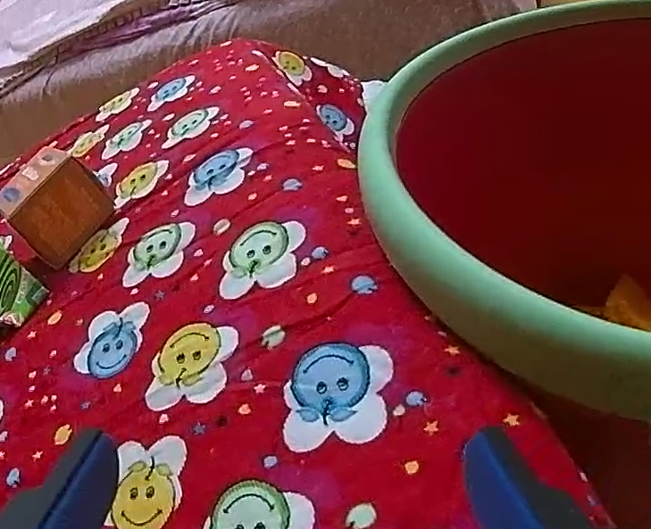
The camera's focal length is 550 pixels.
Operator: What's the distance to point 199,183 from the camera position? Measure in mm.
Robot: roughly 270 mm
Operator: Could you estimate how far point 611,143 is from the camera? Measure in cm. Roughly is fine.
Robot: roughly 30 cm
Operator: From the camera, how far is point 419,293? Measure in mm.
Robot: roughly 173 mm
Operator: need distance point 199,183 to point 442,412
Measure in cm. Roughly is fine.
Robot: roughly 17 cm
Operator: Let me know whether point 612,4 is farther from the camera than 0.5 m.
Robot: no
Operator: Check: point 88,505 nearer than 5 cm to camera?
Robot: no
